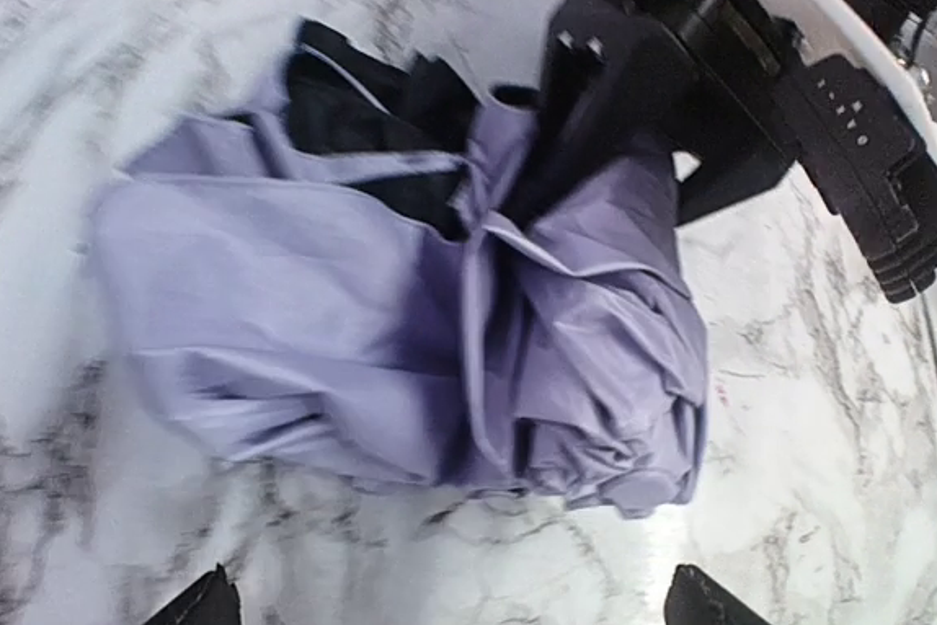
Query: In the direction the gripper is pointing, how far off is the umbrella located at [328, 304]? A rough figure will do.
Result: Roughly 5 centimetres ahead of the tips.
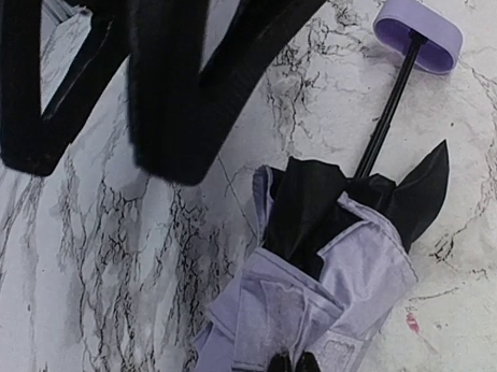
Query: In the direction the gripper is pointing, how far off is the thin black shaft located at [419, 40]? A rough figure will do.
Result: Roughly 14 centimetres ahead of the tips.
